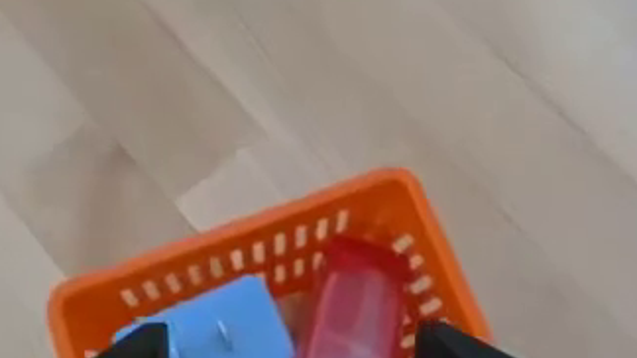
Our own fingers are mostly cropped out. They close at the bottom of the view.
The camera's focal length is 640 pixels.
What distance lies between the orange basket at (262,256) and the tips of the gripper?
0.09m
